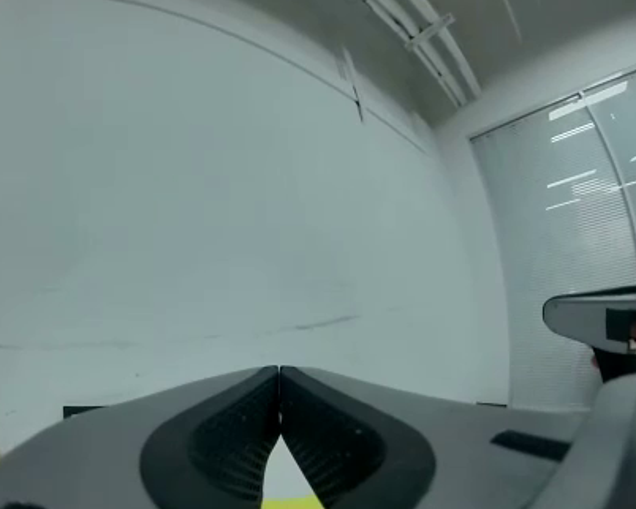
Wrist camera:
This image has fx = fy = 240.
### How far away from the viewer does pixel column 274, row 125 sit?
It's 766 millimetres away.

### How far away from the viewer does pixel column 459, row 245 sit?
It's 1880 millimetres away.

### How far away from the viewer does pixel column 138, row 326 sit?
It's 400 millimetres away.

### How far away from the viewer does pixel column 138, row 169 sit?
It's 448 millimetres away.

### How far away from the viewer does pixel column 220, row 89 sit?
It's 643 millimetres away.

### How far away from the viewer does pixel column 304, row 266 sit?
It's 733 millimetres away.

